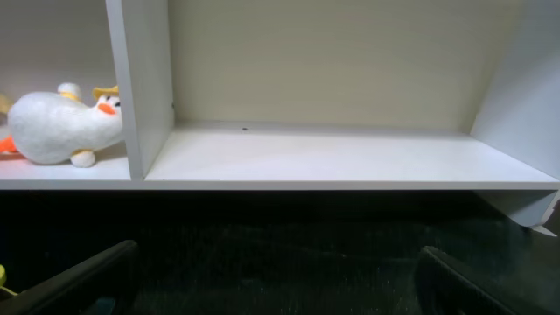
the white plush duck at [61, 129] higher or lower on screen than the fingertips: higher
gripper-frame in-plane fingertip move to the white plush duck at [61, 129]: left by 23 cm; down by 4 cm
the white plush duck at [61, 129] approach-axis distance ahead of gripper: 19 cm
